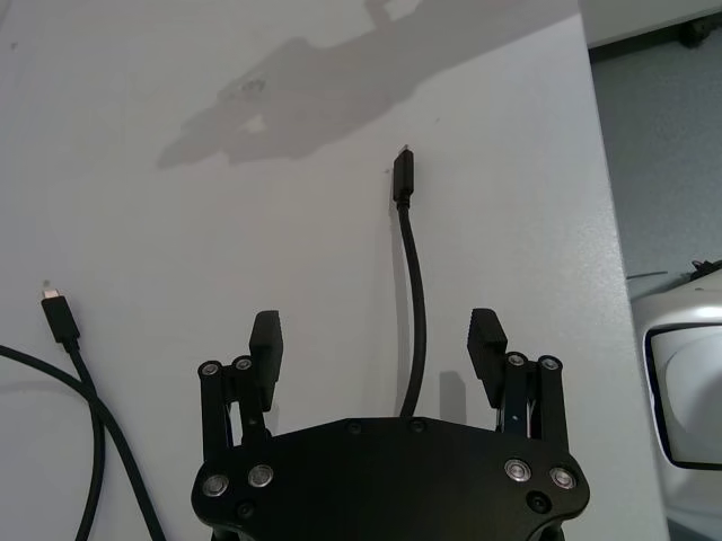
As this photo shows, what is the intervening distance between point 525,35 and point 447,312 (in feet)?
0.699

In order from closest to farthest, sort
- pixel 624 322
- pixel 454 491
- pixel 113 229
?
1. pixel 454 491
2. pixel 624 322
3. pixel 113 229

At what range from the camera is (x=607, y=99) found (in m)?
1.096

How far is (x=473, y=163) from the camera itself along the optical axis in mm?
248

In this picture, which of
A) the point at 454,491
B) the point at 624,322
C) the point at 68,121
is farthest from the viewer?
the point at 68,121

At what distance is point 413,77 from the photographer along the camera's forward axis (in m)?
0.291

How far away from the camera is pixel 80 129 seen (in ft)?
1.016

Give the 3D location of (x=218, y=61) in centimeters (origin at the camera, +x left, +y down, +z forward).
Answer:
(10.5, -15.7, 32.8)

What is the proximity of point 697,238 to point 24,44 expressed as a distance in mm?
1111

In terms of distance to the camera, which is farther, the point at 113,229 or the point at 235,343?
the point at 113,229

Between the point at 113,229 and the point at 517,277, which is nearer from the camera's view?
the point at 517,277

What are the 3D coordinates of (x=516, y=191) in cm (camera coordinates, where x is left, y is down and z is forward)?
(-8.3, -4.3, 23.6)

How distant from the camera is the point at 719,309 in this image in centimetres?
51.1

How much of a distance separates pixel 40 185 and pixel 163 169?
0.086 meters

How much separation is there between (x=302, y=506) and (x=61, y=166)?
11.68 inches

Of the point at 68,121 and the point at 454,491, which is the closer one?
the point at 454,491

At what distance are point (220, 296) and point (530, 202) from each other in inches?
6.60

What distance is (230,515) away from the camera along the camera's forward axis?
95 millimetres

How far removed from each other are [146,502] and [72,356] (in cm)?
8.4

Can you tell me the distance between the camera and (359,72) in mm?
300

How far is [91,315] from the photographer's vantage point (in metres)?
0.233

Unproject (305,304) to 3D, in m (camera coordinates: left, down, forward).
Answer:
(0.027, 0.016, 0.218)

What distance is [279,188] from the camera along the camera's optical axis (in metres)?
0.257
